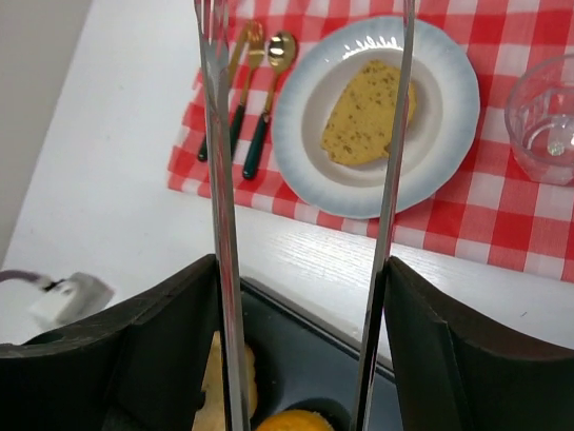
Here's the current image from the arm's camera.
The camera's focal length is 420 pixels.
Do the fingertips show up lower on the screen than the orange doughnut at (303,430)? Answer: no
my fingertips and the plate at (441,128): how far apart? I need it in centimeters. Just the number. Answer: 27.7
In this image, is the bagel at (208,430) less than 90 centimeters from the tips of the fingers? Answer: yes
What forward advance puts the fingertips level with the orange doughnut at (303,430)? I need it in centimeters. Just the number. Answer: 0.9
